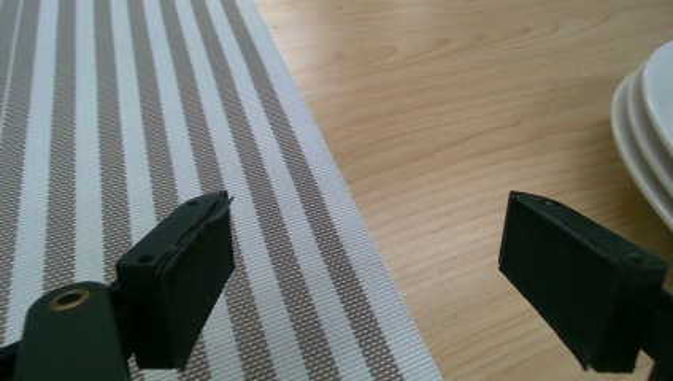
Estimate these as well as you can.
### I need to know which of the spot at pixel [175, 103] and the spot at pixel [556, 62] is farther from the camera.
It's the spot at pixel [556, 62].

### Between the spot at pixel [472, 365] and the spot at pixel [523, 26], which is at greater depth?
Probably the spot at pixel [523, 26].

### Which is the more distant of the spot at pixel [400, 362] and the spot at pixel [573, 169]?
The spot at pixel [573, 169].

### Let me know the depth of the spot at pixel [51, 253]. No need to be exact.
It's about 15 cm away.

